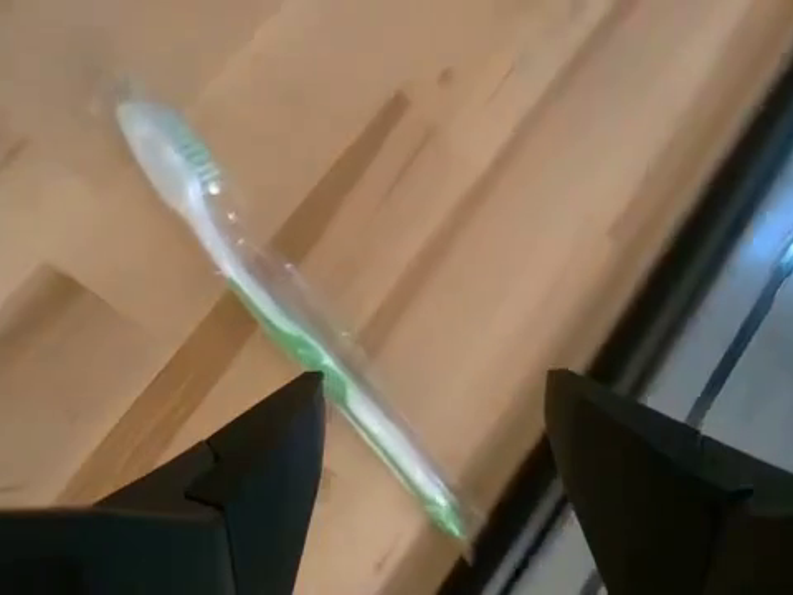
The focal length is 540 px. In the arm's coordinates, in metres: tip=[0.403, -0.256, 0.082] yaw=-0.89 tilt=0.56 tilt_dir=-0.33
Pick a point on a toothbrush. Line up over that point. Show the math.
Toothbrush: pixel (275, 331)
Going straight down, the gripper lands at: (323, 339)
Error right in the picture ~ -0.016 m
Error up in the picture ~ 0.004 m
Picture right, in the arm's axes = (cos(yaw), sin(yaw)) = (cos(-0.89), sin(-0.89)) = (0.629, -0.777)
Picture up, in the arm's axes = (-sin(yaw), cos(yaw)) = (0.777, 0.629)
Move = error right * picture right + error up * picture up = -0.016 * (0.629, -0.777) + 0.004 * (0.777, 0.629) = (-0.007, 0.015) m
Target = tip + move = (0.403, -0.256) + (-0.007, 0.015) = (0.396, -0.241) m
Length of the move = sqrt((-0.007)**2 + 0.015**2) = 0.017 m
Lined up before moving (within 0.02 m)? 0.017 < 0.02, so yes
